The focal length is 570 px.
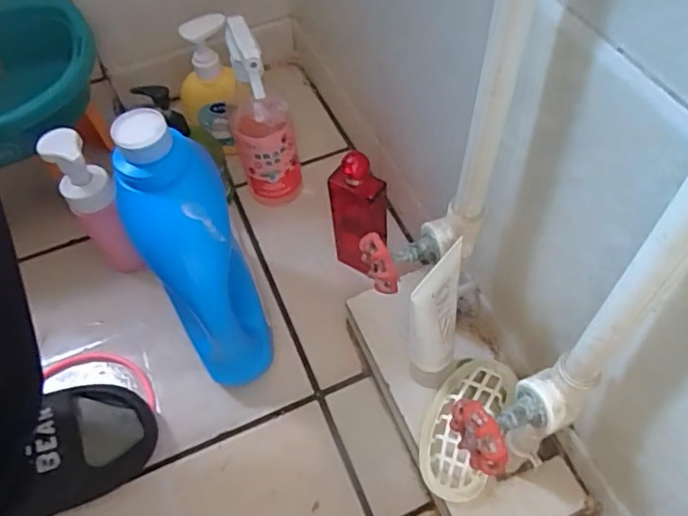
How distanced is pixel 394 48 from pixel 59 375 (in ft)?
1.540

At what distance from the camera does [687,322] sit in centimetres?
27.4

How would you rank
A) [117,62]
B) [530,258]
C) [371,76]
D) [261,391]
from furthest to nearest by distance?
[117,62] → [371,76] → [261,391] → [530,258]

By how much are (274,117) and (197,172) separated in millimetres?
196

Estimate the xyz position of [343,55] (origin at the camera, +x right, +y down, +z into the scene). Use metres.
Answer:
(-0.001, -0.248, 0.697)

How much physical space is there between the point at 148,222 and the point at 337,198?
0.189 meters

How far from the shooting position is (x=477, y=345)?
1.762 ft

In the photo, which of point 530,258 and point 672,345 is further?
point 530,258

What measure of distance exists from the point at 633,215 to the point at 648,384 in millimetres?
112

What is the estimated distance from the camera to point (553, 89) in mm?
310

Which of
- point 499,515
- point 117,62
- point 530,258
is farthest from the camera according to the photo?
point 117,62

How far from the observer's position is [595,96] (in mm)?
280

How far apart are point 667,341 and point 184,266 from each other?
1.106 ft

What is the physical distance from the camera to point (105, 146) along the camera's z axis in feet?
2.536

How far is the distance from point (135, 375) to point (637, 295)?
19.23 inches

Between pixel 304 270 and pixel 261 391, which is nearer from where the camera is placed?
pixel 261 391

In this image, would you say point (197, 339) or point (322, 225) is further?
point (322, 225)

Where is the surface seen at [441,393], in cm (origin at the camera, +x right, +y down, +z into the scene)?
(8.8, 12.2, 50.6)

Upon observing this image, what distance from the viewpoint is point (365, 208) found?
0.549 m

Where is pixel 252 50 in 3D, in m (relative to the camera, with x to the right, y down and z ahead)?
(-0.081, -0.184, 0.508)

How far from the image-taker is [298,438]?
0.542 meters

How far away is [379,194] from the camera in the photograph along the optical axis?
54.1 cm

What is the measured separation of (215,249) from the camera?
1.474ft
